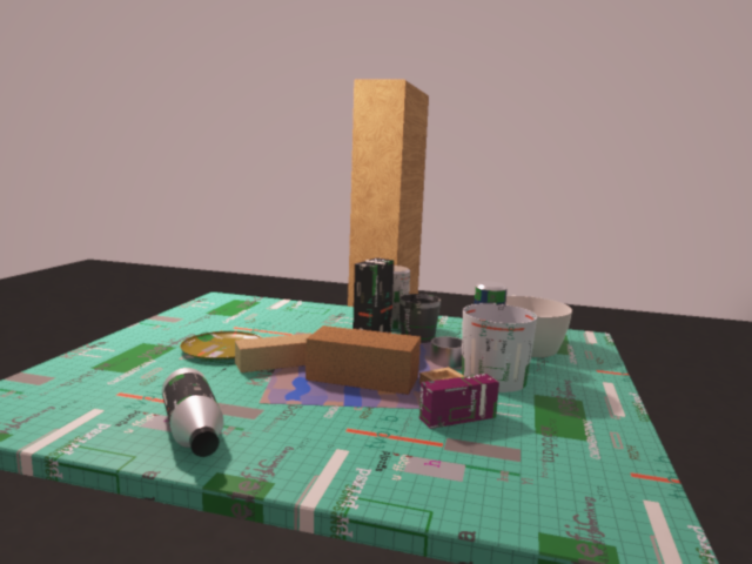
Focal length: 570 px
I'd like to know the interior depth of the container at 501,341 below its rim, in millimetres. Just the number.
106
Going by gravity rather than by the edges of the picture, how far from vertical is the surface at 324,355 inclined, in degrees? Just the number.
0
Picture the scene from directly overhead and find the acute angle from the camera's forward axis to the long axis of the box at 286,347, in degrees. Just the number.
66
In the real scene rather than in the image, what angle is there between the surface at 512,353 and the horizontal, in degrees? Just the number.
87
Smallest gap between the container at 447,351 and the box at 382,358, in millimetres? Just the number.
64
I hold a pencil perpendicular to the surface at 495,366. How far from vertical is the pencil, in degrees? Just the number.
87
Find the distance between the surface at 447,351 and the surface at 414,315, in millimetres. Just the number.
131
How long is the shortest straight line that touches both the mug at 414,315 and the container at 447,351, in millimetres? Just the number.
64
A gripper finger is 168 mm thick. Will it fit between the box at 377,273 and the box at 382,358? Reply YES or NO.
NO
